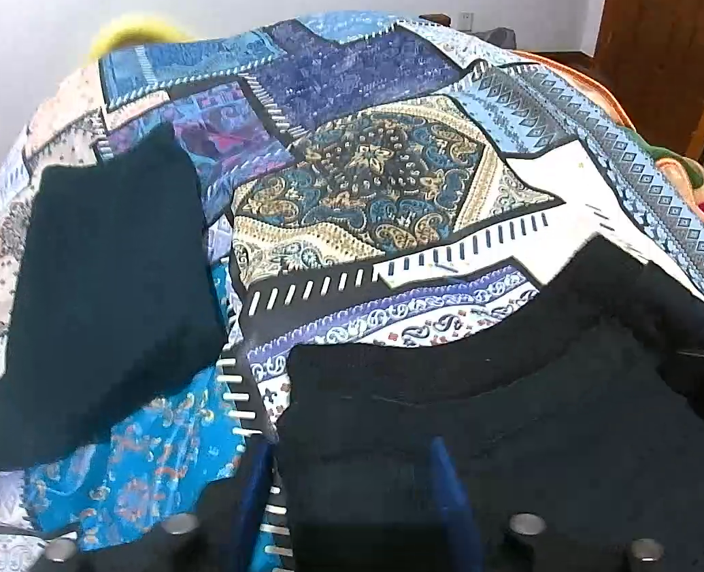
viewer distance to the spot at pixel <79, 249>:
32.8 centimeters
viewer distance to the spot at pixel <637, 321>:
16.6 centimeters
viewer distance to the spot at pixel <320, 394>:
16.1 centimeters
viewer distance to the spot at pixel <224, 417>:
18.9 centimeters
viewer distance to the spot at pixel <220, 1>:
106.6 centimeters
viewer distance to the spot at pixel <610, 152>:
34.6 centimeters
